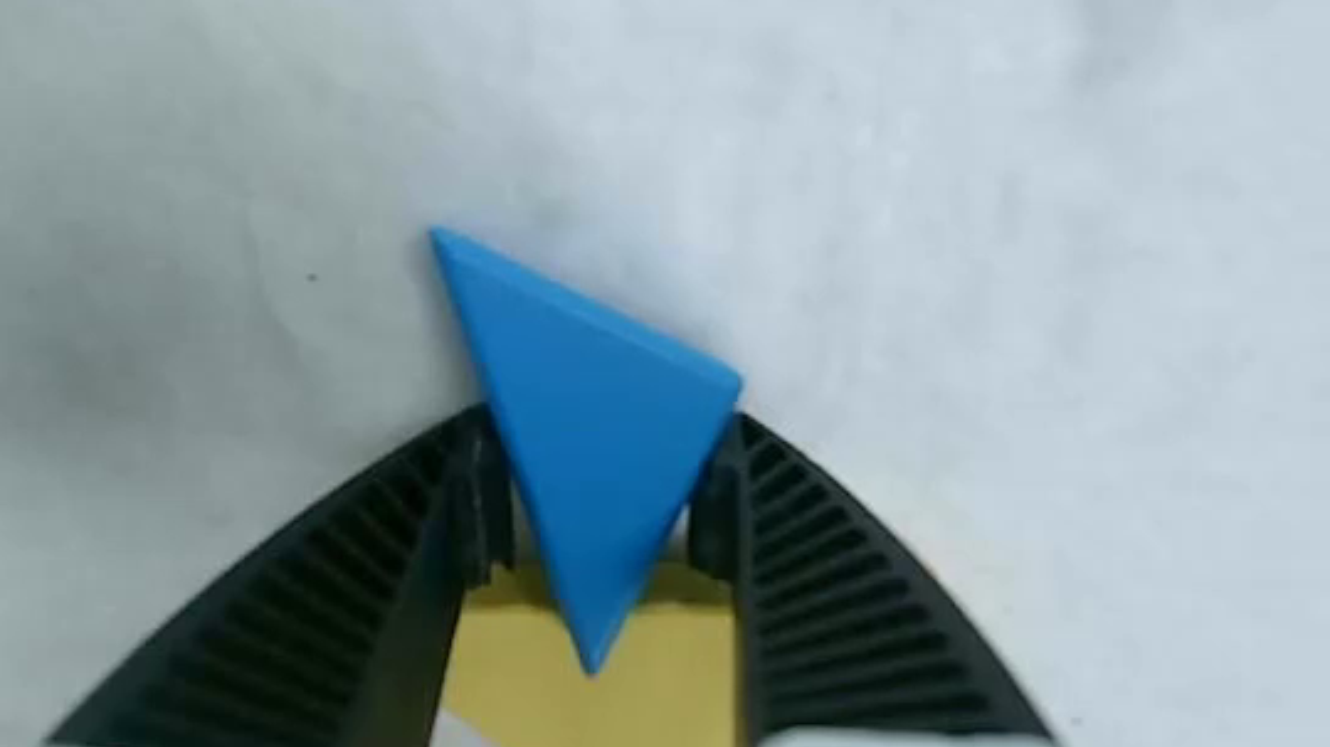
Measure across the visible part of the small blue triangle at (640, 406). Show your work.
Actual size ≈ 2.5 cm
Edges: (510, 452), (736, 373)
Size in the image = √((736 - 510)² + (452 - 373)²) = 239 px
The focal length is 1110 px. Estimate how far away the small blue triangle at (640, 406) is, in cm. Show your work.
Distance from the camera = focal length · actual size / size in the image = 1110 · 2.5 / 239 = 11.6 cm
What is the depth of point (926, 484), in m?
0.12
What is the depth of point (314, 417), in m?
0.12
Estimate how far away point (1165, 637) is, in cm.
13.0
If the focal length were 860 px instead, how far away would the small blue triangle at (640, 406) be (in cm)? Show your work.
Distance from the camera = focal length · actual size / size in the image = 860 · 2.5 / 239 = 9.0 cm
